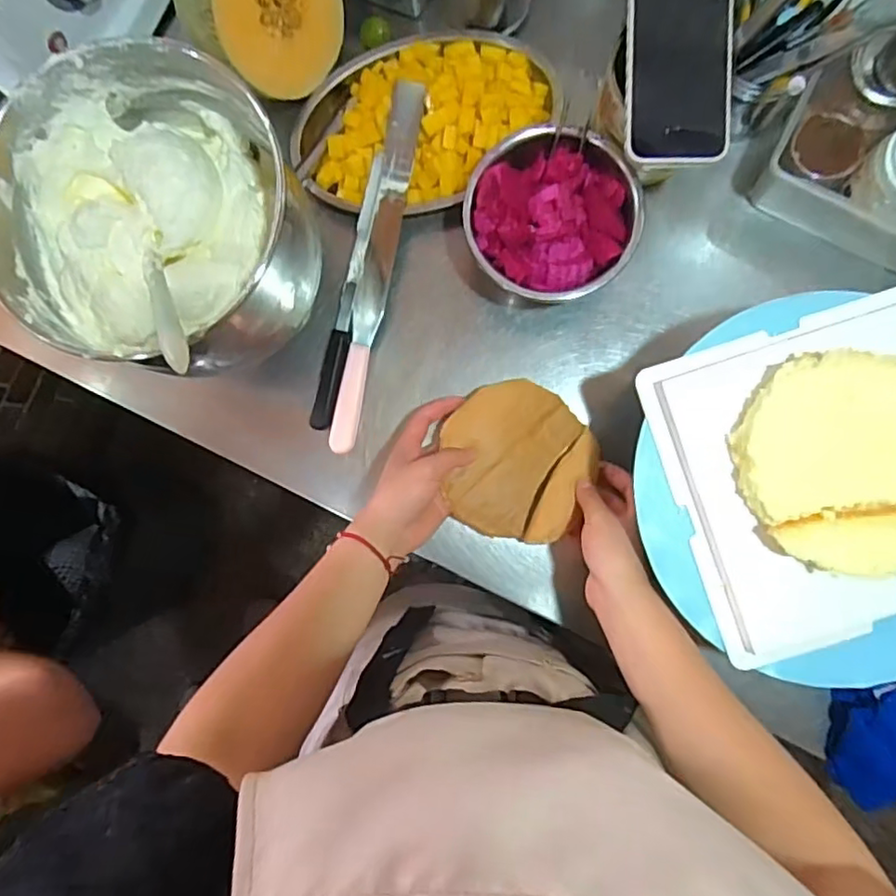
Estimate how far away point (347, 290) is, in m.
0.605
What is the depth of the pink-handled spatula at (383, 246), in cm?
61.1
